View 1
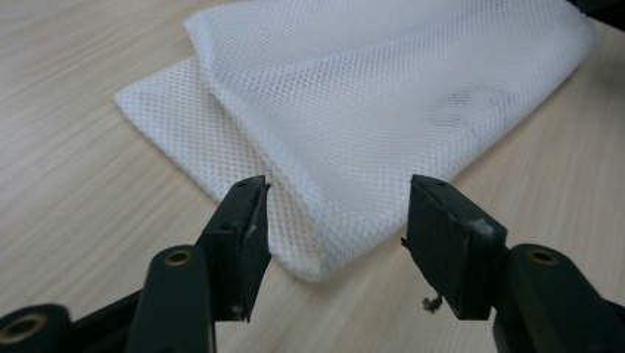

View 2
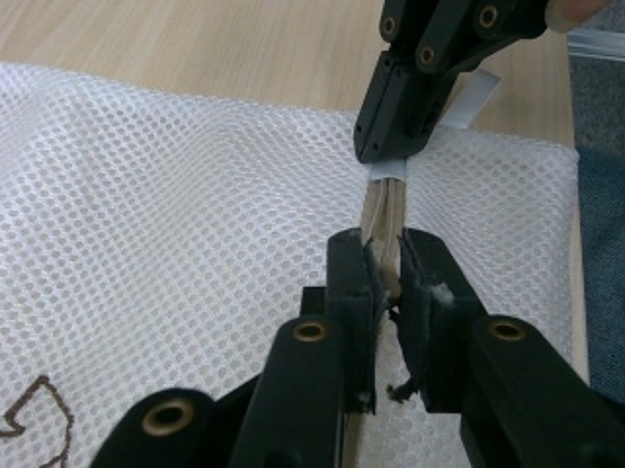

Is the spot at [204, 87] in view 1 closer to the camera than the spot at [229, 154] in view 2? no
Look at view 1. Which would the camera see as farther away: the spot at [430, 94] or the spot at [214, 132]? spot at [430, 94]
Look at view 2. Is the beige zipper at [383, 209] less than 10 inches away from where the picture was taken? yes
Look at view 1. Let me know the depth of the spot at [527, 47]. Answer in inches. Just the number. 10
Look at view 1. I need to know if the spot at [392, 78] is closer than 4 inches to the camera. no
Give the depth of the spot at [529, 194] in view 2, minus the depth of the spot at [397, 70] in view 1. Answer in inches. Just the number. -4
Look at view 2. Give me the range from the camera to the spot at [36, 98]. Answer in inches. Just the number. 7
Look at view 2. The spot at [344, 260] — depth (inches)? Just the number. 3
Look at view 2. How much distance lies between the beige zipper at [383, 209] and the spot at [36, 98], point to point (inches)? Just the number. 6
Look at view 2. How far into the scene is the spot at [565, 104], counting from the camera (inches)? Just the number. 7
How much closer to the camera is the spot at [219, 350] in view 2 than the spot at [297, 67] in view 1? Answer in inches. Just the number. 3
